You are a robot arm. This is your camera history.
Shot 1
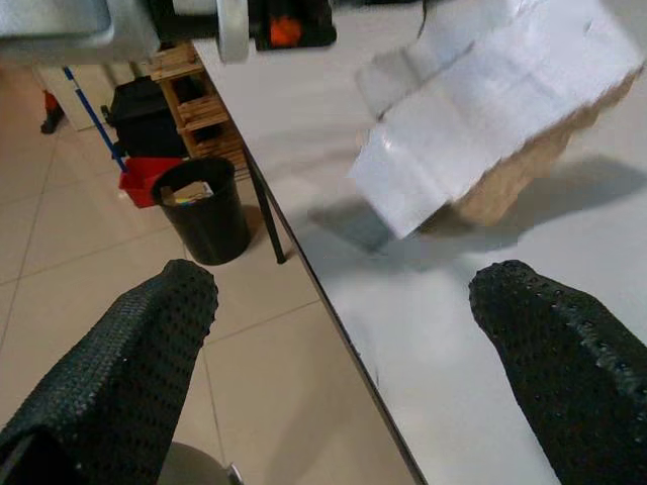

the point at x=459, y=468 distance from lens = 12.8 centimeters.
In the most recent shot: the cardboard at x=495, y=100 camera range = 18.3 centimeters.
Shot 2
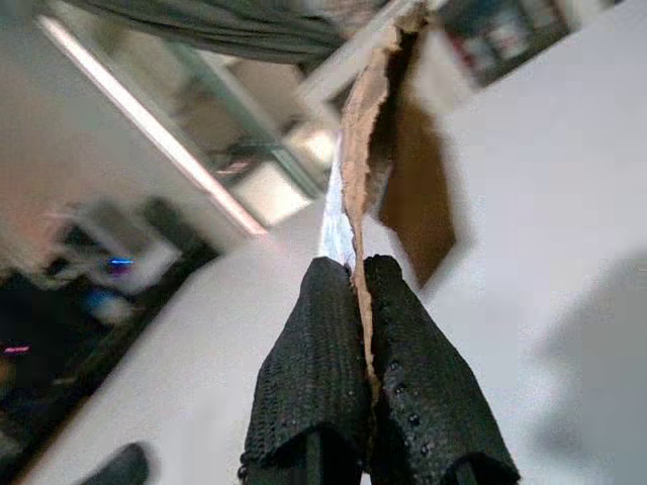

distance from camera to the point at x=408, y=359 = 6.2 centimeters.
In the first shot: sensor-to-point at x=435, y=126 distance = 18.7 centimeters.
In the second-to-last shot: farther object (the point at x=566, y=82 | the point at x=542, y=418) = The point at x=566, y=82.
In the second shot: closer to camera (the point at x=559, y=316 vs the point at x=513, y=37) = The point at x=559, y=316.
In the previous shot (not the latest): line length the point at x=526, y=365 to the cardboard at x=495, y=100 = 14.0 centimeters.
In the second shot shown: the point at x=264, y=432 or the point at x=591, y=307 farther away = The point at x=591, y=307.
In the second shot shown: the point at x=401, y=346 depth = 6.4 centimeters.
